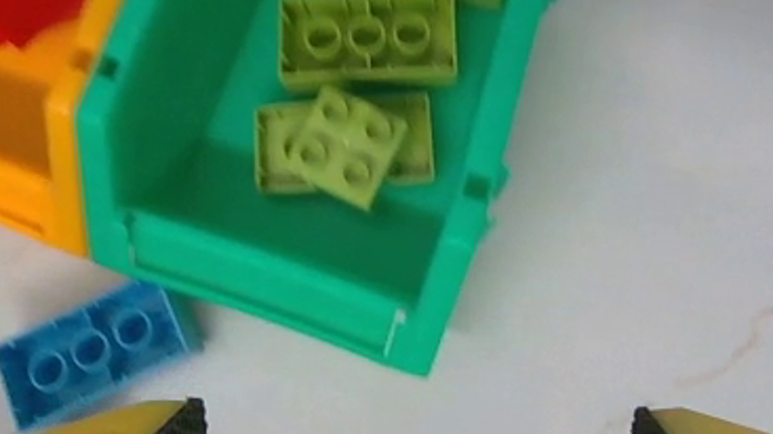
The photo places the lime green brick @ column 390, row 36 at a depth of 29.8 centimetres.
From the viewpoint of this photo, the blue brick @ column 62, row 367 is 28.0 centimetres away.
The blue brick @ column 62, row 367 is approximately 3.0 centimetres in width.
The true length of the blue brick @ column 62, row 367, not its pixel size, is 6.7 centimetres.
